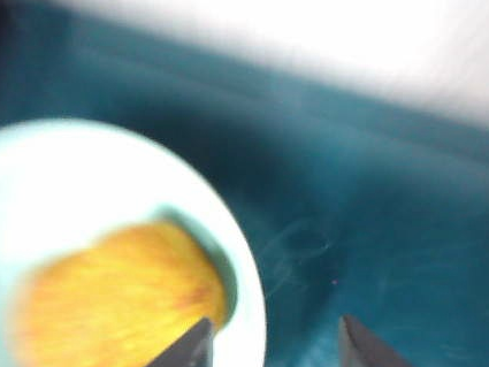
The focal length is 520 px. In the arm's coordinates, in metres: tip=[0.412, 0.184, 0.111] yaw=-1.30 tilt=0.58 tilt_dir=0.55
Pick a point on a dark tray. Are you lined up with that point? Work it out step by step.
Dark tray: at (414, 222)
Where the gripper would land: (309, 325)
Offset right in the image ≈ 0.040 m
Offset up in the image ≈ 0.039 m
Image right, in the arm's axes = (cos(yaw), sin(yaw)) = (cos(-1.30), sin(-1.30)) = (0.267, -0.964)
Image up, in the arm's axes = (-sin(yaw), cos(yaw)) = (0.964, 0.267)
Move = offset right × image right + offset up × image up = 0.040 × (0.267, -0.964) + 0.039 × (0.964, 0.267) = (0.048, -0.028) m
New position = tip + move = (0.412, 0.184) + (0.048, -0.028) = (0.460, 0.156) m
Distance to move = √(0.048² + (-0.028)²) = 0.056 m
Lined up (within 0.02 m)? 0.056 ≥ 0.02, so no
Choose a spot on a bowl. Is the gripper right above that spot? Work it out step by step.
Bowl: at (30, 191)
Where the gripper would land: (309, 325)
Offset right in the image ≈ -0.094 m
Offset up in the image ≈ 0.046 m
Image right, in the arm's axes = (cos(yaw), sin(yaw)) = (cos(-1.30), sin(-1.30)) = (0.267, -0.964)
Image up, in the arm's axes = (-sin(yaw), cos(yaw)) = (0.964, 0.267)
Move = offset right × image right + offset up × image up = -0.094 × (0.267, -0.964) + 0.046 × (0.964, 0.267) = (0.019, 0.103) m
New position = tip + move = (0.412, 0.184) + (0.019, 0.103) = (0.431, 0.287) m
Distance to move = √(0.019² + 0.103²) = 0.105 m
Lined up (within 0.02 m)? 0.105 ≥ 0.02, so no
